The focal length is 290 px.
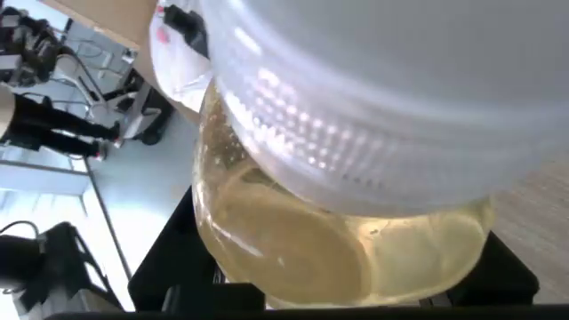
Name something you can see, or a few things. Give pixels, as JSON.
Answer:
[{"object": "bottle", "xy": [356, 204]}]

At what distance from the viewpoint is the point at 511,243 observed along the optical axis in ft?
0.737

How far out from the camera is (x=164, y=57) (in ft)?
1.653

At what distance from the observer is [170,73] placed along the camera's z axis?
1.670 ft
